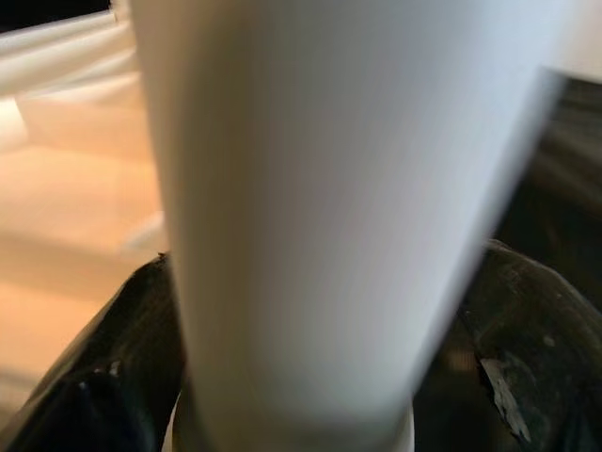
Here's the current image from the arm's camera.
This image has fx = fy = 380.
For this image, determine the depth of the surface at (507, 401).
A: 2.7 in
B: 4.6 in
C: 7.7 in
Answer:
A
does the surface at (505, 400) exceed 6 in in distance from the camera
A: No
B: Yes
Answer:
A
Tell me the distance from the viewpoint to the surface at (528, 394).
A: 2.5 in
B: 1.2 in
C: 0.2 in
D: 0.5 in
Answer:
A
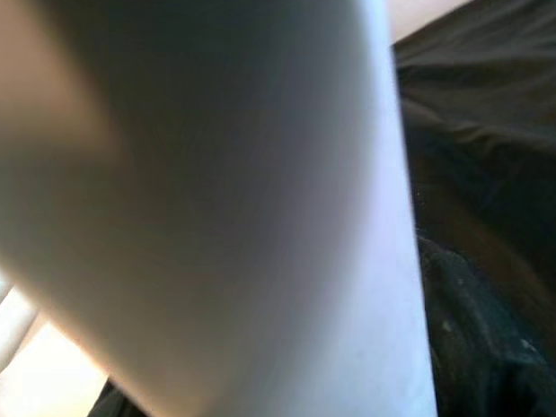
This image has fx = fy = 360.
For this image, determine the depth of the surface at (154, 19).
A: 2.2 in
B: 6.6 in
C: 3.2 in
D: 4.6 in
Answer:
A
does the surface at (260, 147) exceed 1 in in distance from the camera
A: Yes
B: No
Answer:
A
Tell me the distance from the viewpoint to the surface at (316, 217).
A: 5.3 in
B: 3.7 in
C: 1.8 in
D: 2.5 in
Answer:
D
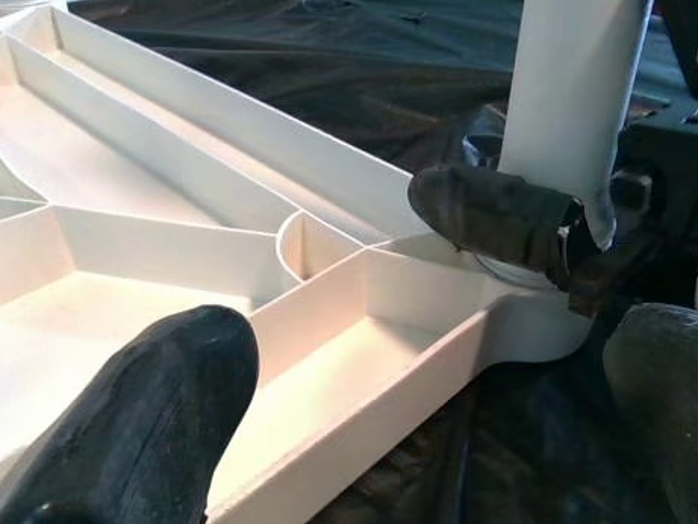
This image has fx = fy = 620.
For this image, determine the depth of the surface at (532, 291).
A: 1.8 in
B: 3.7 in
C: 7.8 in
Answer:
C
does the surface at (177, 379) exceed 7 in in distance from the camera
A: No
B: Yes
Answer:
A
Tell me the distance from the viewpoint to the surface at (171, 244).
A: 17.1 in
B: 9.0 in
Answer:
B
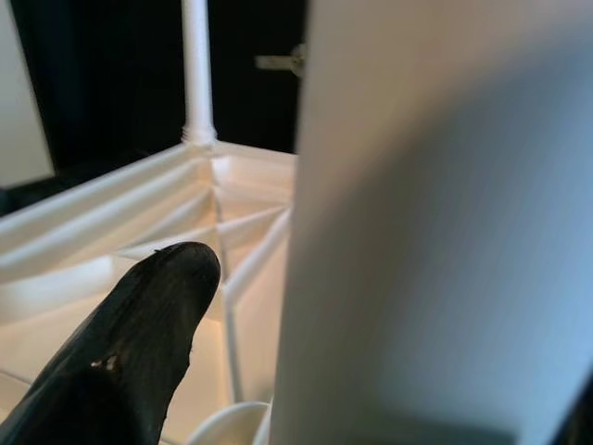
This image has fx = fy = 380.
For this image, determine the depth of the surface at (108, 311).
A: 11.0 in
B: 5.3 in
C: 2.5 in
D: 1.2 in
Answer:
C
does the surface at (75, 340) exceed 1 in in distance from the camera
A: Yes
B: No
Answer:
A
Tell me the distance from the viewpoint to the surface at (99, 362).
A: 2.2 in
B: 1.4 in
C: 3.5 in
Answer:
A
